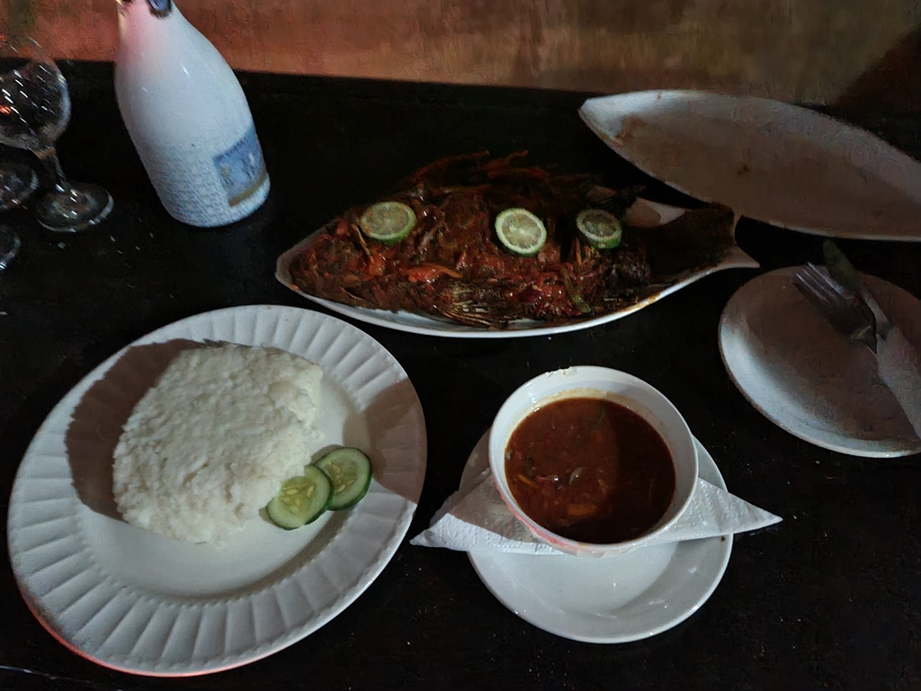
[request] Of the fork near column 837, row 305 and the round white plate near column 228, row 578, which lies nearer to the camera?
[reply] round white plate
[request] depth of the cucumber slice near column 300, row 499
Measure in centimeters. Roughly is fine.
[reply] 55
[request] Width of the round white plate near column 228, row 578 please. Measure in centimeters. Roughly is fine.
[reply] 27
